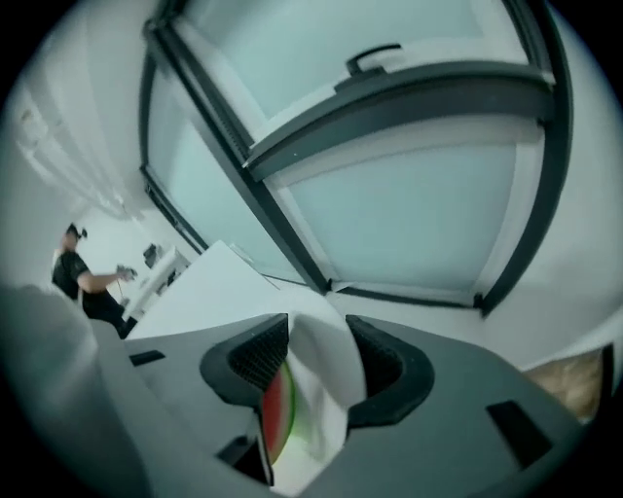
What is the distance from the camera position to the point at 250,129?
388 mm

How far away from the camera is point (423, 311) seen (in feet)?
1.91

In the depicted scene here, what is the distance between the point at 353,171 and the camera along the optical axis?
0.38 meters

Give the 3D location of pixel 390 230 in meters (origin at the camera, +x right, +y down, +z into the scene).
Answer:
(0.260, -0.053, 0.459)

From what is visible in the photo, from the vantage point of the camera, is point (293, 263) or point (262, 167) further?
point (293, 263)

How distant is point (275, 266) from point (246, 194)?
0.70 metres

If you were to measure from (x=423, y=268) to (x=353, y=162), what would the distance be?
0.48 meters

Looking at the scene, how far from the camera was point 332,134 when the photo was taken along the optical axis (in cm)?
27.9

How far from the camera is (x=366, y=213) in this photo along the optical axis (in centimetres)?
45.9

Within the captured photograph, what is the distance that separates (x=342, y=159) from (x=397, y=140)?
14.9cm

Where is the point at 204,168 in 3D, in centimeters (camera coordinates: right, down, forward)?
(-57.8, -41.1, 62.5)

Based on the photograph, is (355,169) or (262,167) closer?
(355,169)

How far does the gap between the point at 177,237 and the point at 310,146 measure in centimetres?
224.4

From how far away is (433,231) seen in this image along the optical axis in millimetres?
382

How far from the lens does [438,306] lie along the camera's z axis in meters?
0.55

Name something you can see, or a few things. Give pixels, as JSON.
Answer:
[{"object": "watermelon", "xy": [276, 409]}, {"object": "smooth white plate", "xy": [326, 365]}]

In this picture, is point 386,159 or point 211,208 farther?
point 211,208

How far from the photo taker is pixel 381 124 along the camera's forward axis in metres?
0.22
